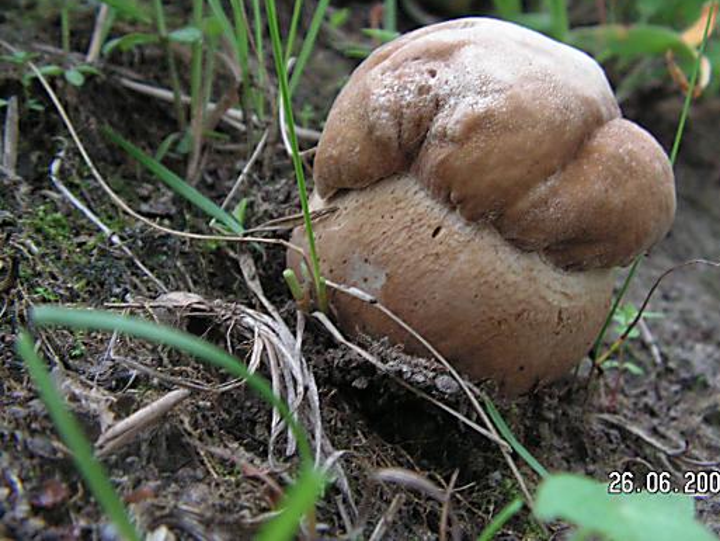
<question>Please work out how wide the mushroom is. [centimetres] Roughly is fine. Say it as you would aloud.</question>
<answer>six centimetres</answer>
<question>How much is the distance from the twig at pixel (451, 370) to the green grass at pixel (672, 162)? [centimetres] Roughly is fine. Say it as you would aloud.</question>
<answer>six centimetres</answer>
